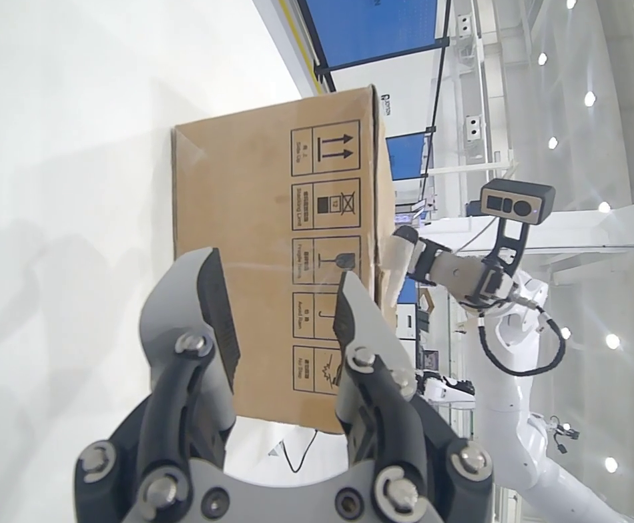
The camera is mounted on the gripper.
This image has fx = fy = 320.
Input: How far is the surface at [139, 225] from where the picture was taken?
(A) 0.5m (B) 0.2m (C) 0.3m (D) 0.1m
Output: B
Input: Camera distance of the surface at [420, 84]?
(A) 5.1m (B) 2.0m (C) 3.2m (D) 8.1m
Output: C
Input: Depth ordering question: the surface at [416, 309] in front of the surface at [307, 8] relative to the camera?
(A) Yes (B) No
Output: B
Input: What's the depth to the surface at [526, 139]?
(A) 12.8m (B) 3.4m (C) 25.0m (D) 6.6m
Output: D
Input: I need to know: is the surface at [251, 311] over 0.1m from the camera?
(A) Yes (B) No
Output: A
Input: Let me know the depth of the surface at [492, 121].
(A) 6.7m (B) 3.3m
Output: A
